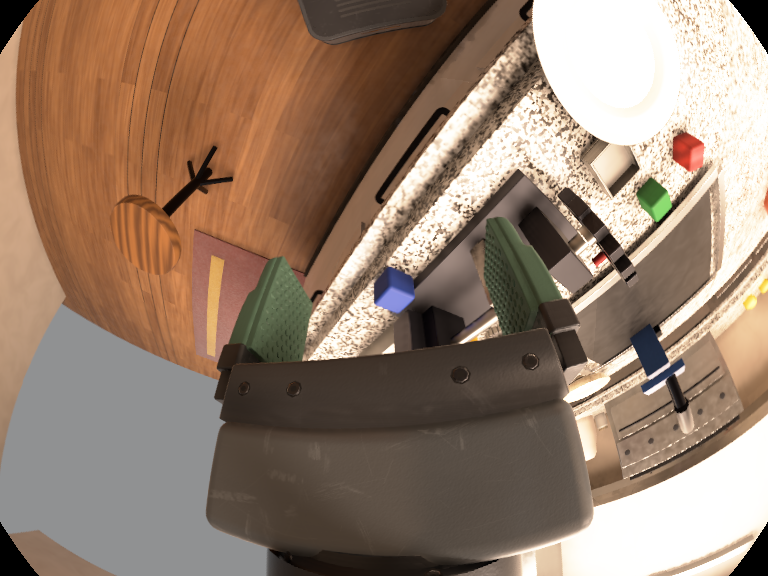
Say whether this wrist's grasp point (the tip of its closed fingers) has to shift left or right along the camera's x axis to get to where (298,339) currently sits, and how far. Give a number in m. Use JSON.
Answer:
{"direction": "left", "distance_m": 0.044}

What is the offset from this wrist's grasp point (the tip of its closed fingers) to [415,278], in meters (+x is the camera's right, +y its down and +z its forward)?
(0.050, -0.005, 0.316)

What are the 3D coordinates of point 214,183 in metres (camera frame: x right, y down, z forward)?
(-0.833, -0.514, 1.083)

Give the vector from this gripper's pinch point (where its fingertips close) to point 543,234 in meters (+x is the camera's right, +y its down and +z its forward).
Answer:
(0.199, -0.057, 0.165)

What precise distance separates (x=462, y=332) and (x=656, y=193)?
0.420 meters

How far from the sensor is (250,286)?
5.731 feet

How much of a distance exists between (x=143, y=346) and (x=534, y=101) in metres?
4.232

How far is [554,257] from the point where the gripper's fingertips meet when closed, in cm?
24.3

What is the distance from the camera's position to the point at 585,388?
971mm

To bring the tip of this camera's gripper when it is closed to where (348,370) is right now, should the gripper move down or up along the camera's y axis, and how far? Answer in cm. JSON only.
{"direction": "down", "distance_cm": 3.2}

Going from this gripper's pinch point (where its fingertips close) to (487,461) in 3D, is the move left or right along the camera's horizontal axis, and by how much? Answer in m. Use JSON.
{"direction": "right", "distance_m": 0.019}

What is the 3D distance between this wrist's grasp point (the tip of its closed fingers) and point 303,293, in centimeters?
4.8

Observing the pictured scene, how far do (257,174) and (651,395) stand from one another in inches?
110.55

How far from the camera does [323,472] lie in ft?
0.162

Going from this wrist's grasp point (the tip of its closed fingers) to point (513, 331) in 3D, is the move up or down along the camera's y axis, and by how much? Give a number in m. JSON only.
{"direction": "down", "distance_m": 0.027}

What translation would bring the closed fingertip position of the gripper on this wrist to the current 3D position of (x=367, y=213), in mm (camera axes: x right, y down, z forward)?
(-55, -230, 722)

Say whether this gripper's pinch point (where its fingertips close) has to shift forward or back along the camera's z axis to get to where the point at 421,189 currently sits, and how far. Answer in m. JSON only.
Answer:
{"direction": "forward", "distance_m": 0.248}

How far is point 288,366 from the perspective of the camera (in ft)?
0.236

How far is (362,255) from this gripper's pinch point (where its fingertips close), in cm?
34.5

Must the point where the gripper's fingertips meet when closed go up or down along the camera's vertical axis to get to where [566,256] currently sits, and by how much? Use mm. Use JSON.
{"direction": "up", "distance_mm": 25}
